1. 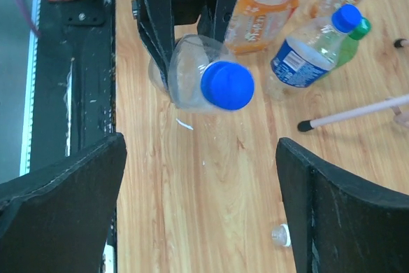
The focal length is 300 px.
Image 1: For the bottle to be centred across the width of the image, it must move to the left.
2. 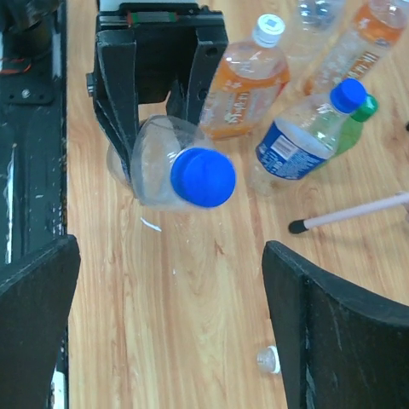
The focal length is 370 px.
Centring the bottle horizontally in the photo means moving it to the left.
